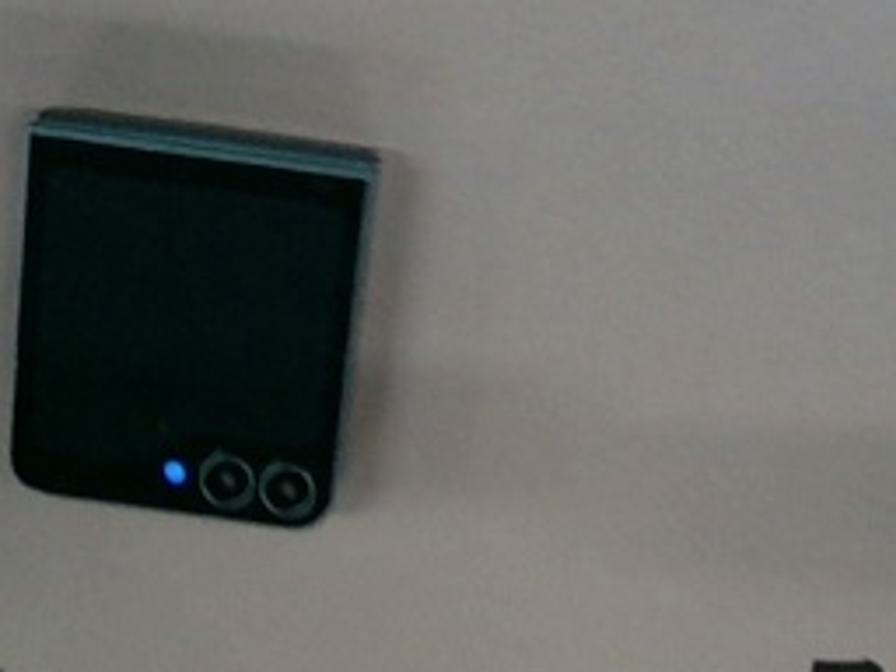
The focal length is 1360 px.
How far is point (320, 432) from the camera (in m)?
0.29
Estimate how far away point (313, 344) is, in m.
0.28
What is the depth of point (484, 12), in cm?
28.3
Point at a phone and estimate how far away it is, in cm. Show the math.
Location: (187, 323)
Opposite edges: (155, 509), (206, 128)
Size in the image = √((206 - 155)² + (509 - 128)²) = 384 px
True size ≈ 8.3 cm
Depth = focal length · true size / size in the image = 1360 · 8.3 / 384 = 29.4 cm
